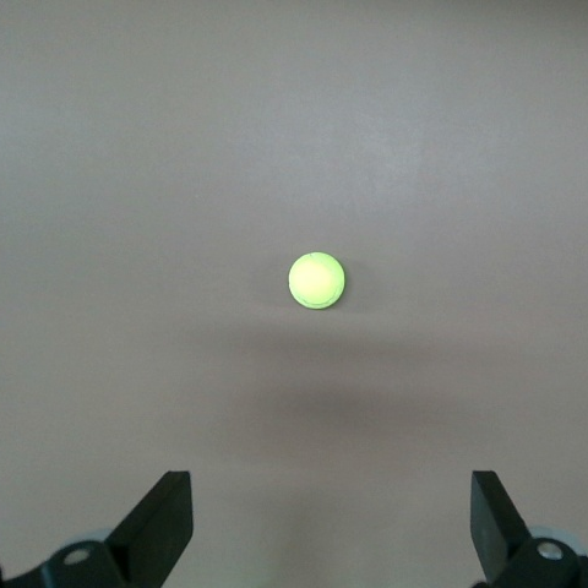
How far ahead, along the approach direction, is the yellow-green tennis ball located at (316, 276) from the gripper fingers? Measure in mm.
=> Roughly 393 mm.
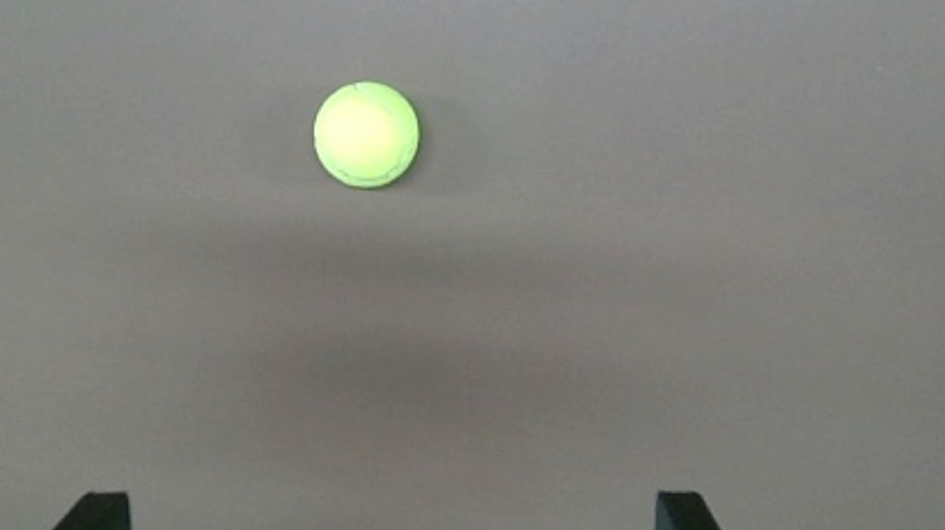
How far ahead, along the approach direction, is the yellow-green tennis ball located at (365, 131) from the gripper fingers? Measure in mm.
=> Roughly 395 mm.
